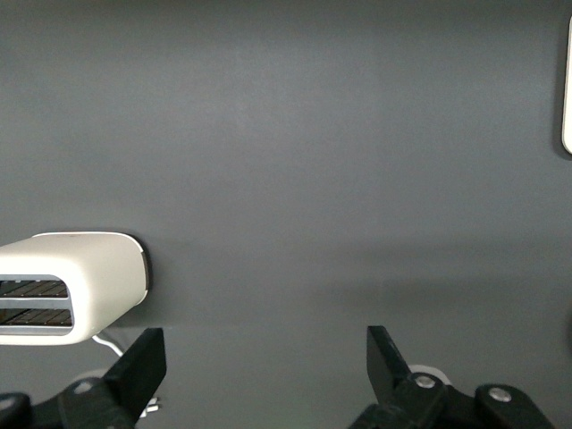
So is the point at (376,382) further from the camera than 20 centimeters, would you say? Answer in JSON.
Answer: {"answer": false}
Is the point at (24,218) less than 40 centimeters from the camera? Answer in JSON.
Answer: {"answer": false}
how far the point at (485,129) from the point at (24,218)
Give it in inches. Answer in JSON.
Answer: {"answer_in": 31.0}
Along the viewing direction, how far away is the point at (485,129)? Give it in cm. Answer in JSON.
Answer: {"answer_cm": 51.5}
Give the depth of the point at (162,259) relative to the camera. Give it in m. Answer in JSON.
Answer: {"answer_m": 0.602}
